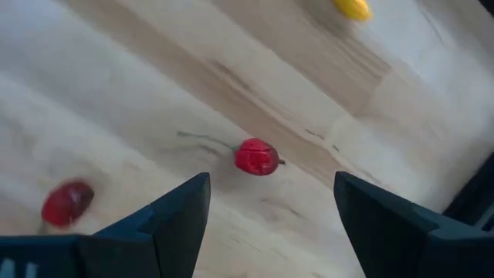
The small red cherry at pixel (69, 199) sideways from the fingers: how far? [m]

I'd say 0.100 metres to the left.

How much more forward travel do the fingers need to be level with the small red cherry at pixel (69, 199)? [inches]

Looks like 0.3 inches.

